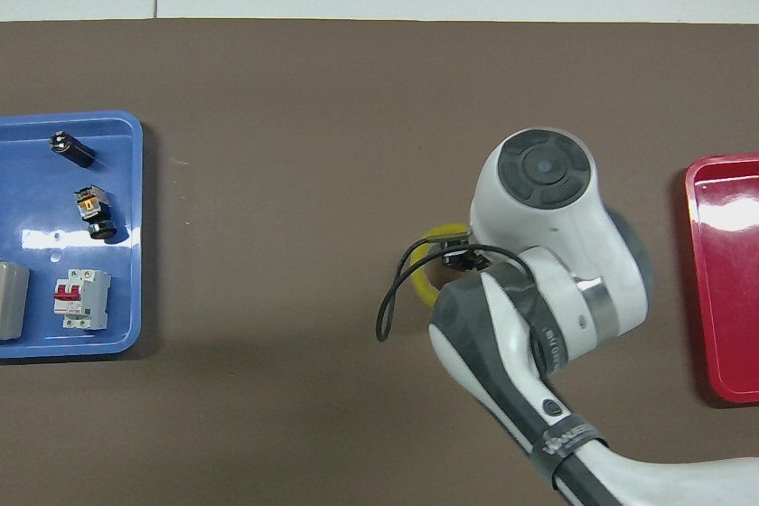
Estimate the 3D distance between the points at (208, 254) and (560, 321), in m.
0.566
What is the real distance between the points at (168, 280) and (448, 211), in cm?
39.9
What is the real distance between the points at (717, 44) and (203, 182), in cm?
76.2
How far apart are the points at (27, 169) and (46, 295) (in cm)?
18.7
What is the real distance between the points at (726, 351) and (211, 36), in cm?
84.5
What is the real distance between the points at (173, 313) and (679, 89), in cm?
77.9
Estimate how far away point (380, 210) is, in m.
0.869
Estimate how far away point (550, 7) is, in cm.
90.4
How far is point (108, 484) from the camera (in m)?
0.816
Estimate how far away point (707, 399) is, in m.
0.841
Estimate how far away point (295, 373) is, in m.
0.844
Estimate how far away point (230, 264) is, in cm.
85.9
